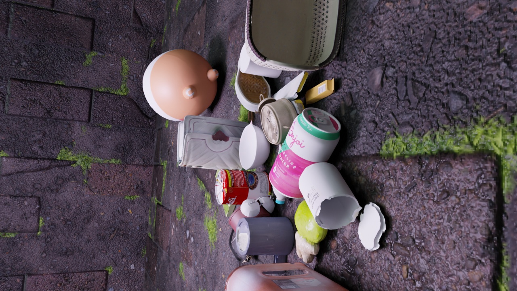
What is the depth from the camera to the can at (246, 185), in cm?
92.3
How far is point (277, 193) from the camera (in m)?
0.783
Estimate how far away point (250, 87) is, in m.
0.931
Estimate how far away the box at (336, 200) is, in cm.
60.1
